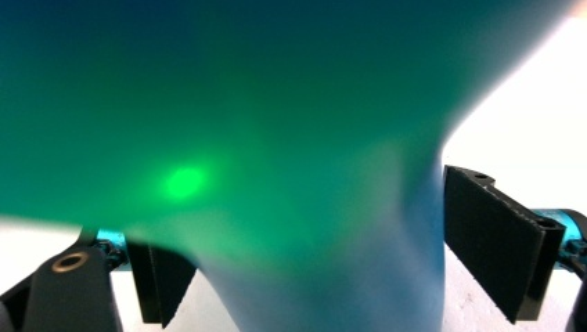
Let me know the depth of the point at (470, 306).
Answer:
Roughly 5.0 inches.
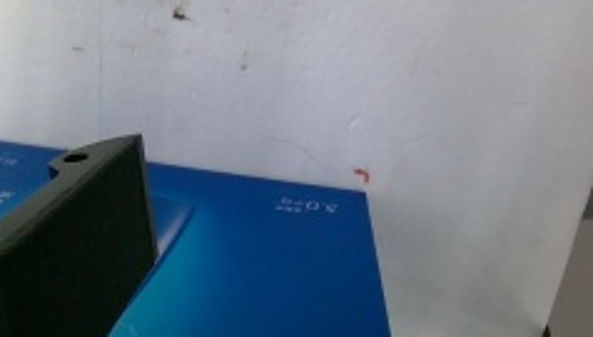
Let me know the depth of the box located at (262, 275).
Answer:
Roughly 9.1 inches.
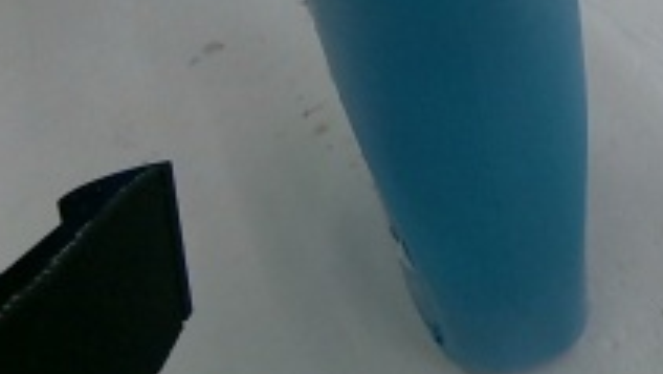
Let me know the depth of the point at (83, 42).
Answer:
Roughly 12.9 inches.
